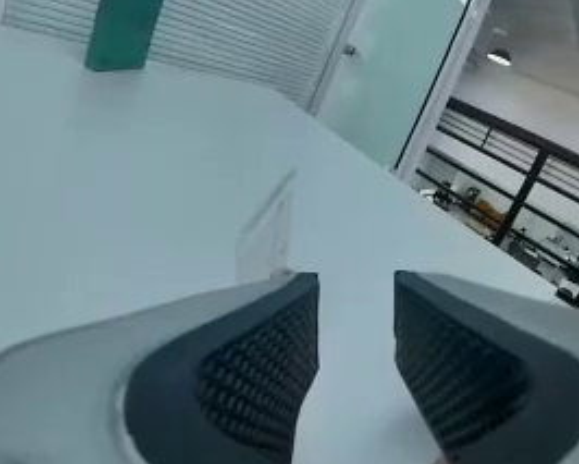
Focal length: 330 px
From the camera, how far is the surface at (x=331, y=377)? Report lengths in cm. No need to be exact. Write numbers in words. Answer: Twenty-seven centimetres
Guess how far the surface at (x=388, y=399) is from the lens. Report lengths in cm. No need to be exact. Write numbers in words. Answer: Twenty-six centimetres
Check whether the surface at (x=530, y=184) lies at a greater depth than the surface at (x=564, y=123). Answer yes or no. Answer: No
Between the surface at (x=199, y=120) and the surface at (x=379, y=55), which is further from where the shot was taken? Answer: The surface at (x=379, y=55)
From the camera, how far is the surface at (x=183, y=149)? Report lengths in cm. No need to be exact. Write numbers in words. Answer: Fifty-two centimetres
How much is the distance from the surface at (x=199, y=120) to the surface at (x=379, y=55)? Report lengths in cm. No need to be exact. Write numbers in words. Answer: One hundred twenty-five centimetres
